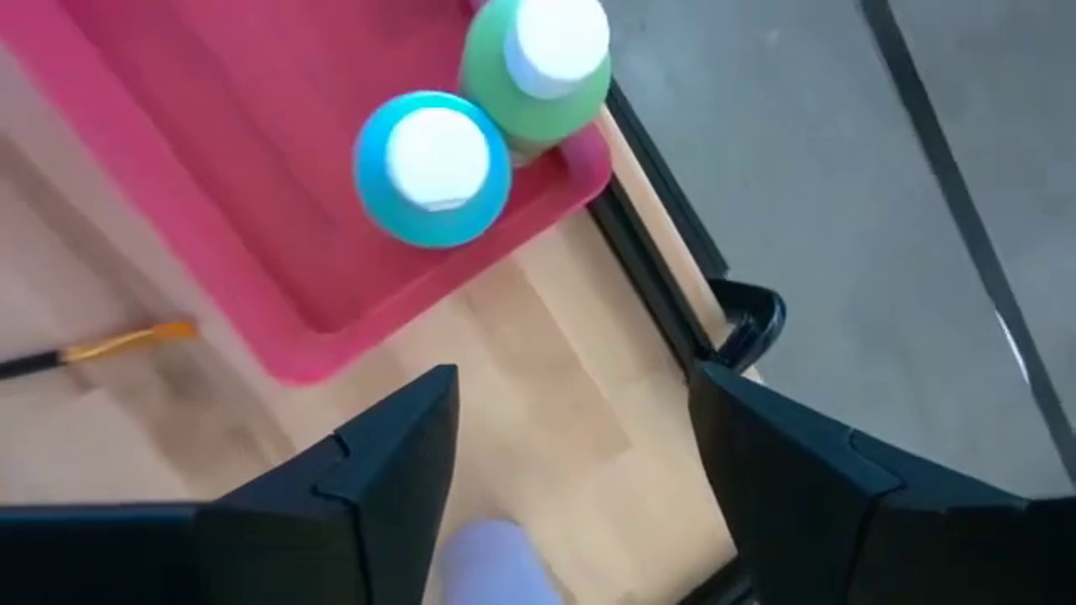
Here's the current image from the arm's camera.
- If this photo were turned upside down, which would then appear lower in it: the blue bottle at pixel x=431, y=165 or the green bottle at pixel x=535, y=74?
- The green bottle.
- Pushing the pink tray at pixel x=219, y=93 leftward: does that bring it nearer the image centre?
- No.
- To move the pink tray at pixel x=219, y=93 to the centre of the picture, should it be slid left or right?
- Right.
